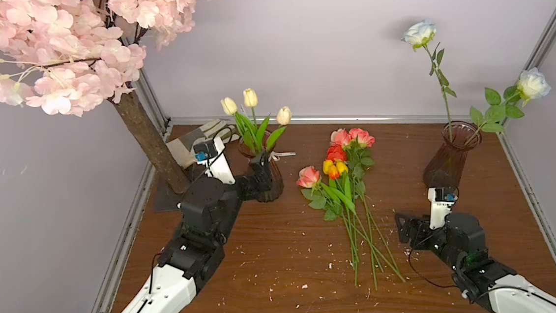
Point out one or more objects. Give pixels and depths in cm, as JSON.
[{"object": "red tulip", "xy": [336, 153], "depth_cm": 107.8}]
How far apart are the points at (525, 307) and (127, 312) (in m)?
0.578
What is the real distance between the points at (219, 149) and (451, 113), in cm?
59.3
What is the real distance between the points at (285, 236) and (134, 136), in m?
0.459
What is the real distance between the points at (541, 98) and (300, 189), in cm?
65.6
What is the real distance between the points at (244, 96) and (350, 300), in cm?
55.4
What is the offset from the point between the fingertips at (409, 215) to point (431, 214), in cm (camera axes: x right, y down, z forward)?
2.0, -1.9, -9.7
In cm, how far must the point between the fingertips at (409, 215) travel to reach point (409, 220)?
10.2
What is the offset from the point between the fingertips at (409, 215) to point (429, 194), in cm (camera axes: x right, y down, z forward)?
2.4, -6.1, -7.8
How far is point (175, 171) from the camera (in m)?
0.983
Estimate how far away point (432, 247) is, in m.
0.753
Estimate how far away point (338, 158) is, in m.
1.075
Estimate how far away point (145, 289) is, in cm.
50.8
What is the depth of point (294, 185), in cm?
105.0
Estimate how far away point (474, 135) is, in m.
0.911
